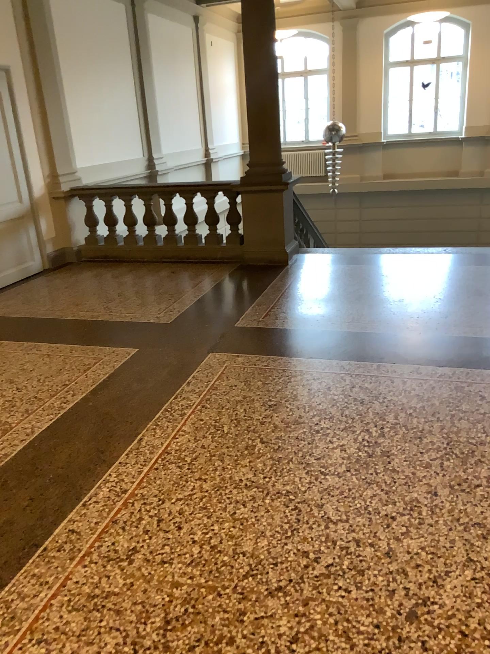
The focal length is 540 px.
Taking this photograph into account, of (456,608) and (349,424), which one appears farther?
(349,424)

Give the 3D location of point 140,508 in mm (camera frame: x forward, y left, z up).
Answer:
(2268, 434, -789)

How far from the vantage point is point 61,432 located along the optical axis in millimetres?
2904

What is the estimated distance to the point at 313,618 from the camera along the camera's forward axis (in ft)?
5.63

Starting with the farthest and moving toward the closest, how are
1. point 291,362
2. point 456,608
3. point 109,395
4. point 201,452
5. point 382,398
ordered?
point 291,362, point 109,395, point 382,398, point 201,452, point 456,608

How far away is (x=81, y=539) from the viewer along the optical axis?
212 cm

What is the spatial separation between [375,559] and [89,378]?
7.29 feet

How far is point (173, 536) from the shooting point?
2098 mm

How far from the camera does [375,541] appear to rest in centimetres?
201

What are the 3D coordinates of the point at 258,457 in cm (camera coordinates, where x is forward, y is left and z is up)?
(257, -7, -65)

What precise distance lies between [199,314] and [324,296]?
1143 mm

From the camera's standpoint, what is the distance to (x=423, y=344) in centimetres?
367

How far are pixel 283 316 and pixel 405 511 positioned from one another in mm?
2390

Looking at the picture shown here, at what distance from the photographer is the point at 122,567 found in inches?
77.3

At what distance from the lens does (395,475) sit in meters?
2.37

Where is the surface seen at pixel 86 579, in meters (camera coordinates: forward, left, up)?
(1.92, 0.56, -0.92)

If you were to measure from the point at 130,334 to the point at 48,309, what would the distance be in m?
1.11

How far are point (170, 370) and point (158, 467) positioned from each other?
107cm

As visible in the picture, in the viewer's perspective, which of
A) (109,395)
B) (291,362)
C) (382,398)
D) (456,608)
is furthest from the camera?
(291,362)

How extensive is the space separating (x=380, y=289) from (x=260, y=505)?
3156mm

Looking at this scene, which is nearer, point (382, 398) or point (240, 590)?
point (240, 590)

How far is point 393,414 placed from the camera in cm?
286
